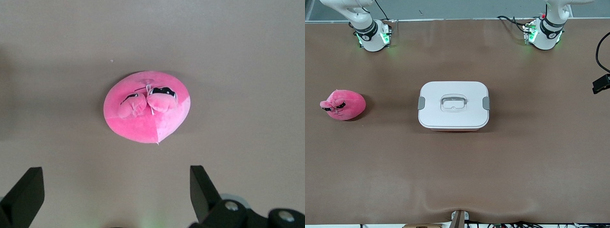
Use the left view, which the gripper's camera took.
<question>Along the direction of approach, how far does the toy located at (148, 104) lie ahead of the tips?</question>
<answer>About 11.2 inches, forward only.</answer>
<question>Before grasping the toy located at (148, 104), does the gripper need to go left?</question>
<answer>No</answer>
